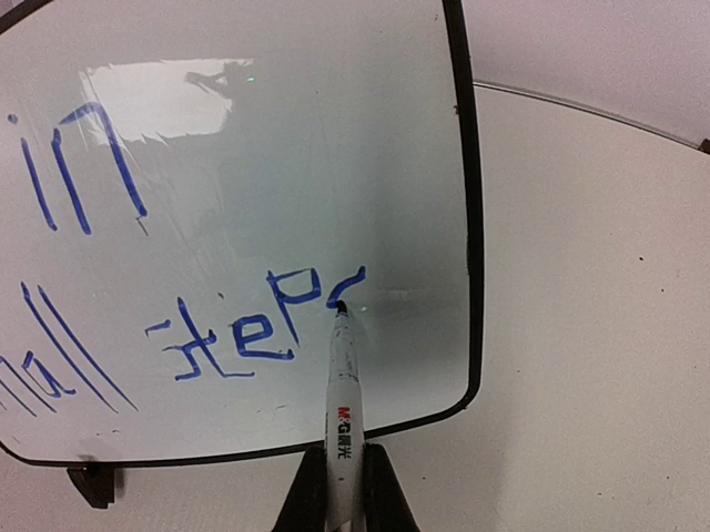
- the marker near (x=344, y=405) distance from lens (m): 0.10
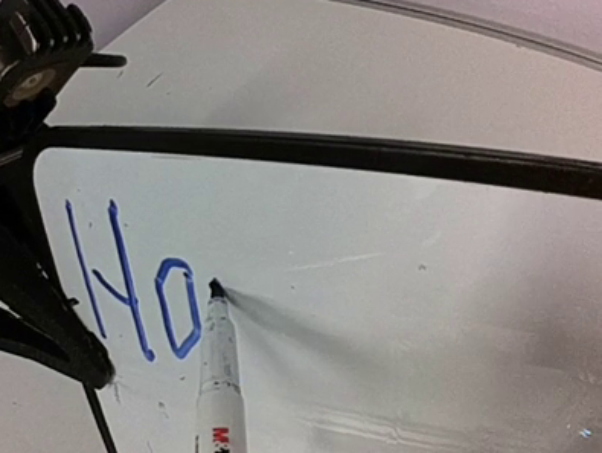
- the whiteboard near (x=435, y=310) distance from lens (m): 0.11
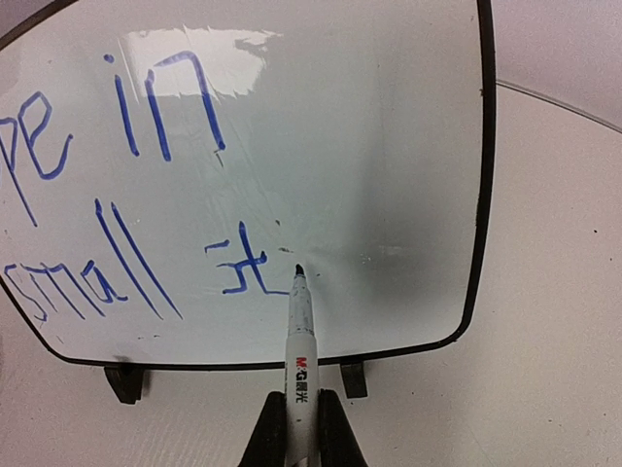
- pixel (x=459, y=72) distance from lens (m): 0.10
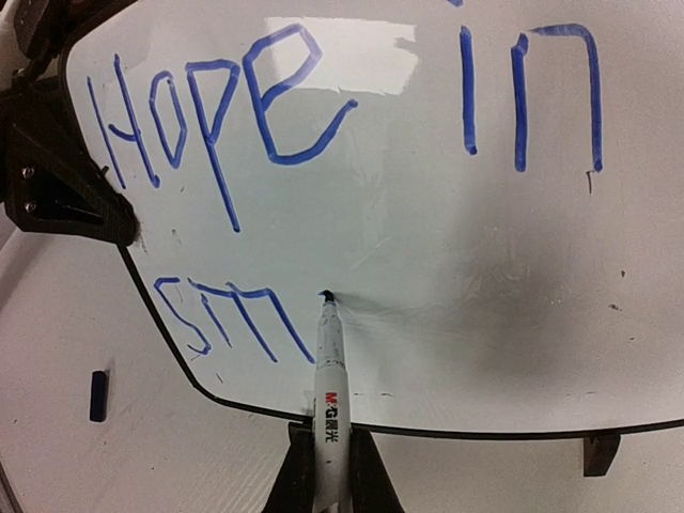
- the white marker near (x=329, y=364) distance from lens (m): 0.11
